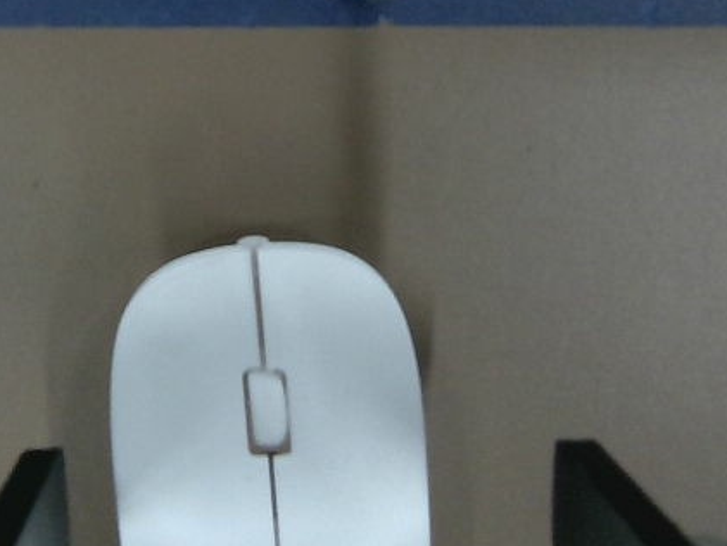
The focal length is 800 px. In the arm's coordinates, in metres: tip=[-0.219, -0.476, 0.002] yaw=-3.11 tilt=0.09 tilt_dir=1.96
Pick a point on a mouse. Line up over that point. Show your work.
Mouse: at (270, 424)
Where the gripper would land: (304, 462)
Gap right in the image ≈ -0.007 m
Gap up in the image ≈ 0.016 m
Image right, in the arm's axes = (cos(yaw), sin(yaw)) = (cos(-3.11), sin(-3.11)) = (-1.000, -0.032)
Image up, in the arm's axes = (-sin(yaw), cos(yaw)) = (0.032, -1.000)
Move = gap right × image right + gap up × image up = -0.007 × (-1.000, -0.032) + 0.016 × (0.032, -1.000) = (0.008, -0.016) m
Goal = tip + move = (-0.219, -0.476) + (0.008, -0.016) = (-0.211, -0.492) m
Distance to move = √(0.008² + (-0.016)²) = 0.018 m
Lined up to begin with (within 0.02 m)? 0.018 < 0.02, so yes
